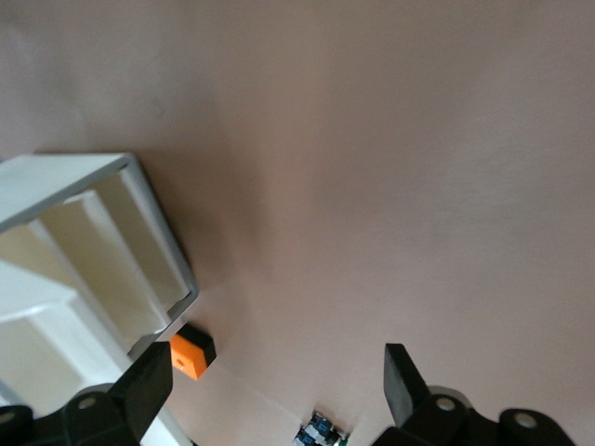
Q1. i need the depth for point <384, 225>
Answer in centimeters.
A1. 37.2 cm.

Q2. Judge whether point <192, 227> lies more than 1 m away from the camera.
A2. No.

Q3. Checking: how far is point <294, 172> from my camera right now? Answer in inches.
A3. 15.5 in.

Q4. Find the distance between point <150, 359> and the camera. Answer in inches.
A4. 5.2 in.

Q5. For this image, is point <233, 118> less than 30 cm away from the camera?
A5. No.

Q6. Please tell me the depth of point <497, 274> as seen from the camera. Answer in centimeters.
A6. 33.8 cm.

